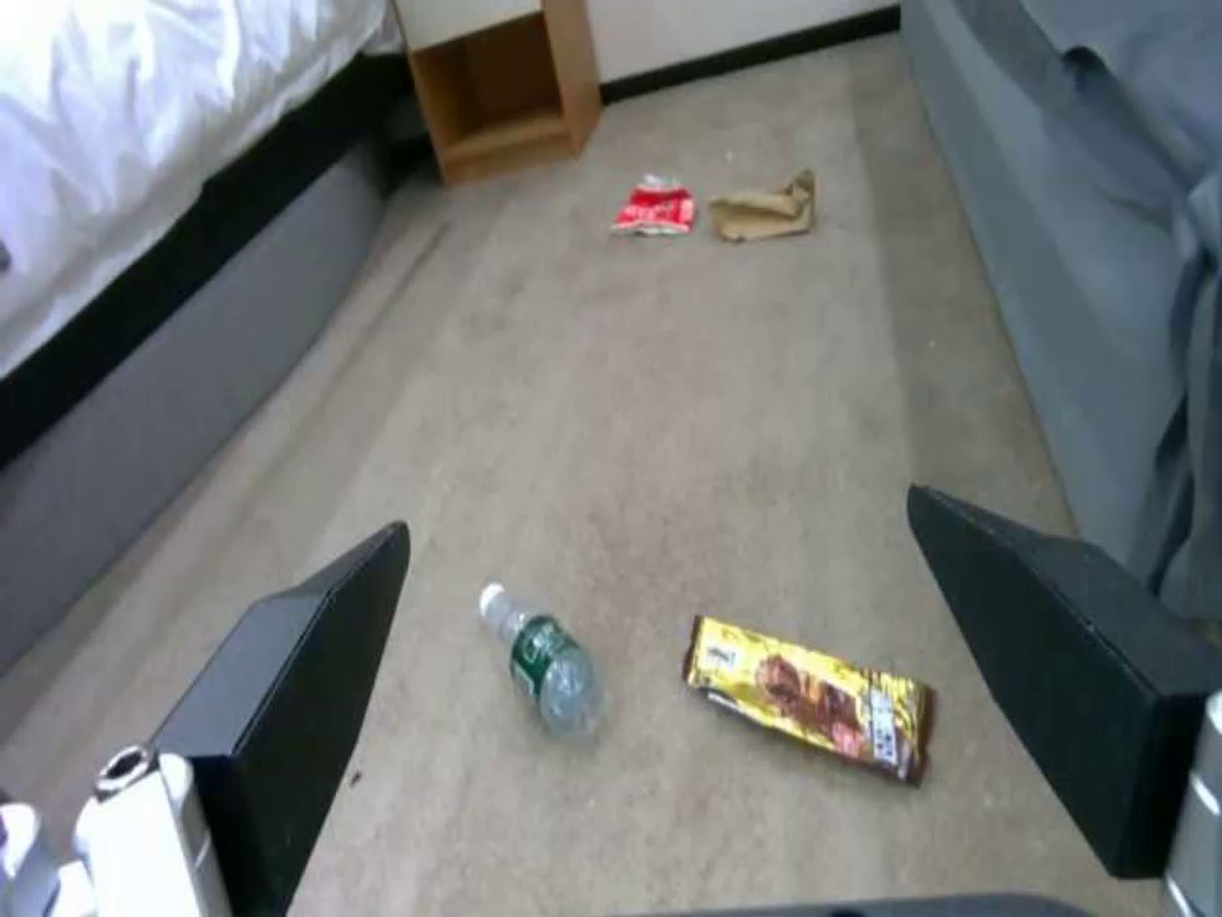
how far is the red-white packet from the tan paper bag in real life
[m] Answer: Approx. 0.234 m.
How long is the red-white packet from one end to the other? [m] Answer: Approx. 0.142 m.
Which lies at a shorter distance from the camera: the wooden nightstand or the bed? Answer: The bed.
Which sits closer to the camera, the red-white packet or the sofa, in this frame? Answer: The sofa.
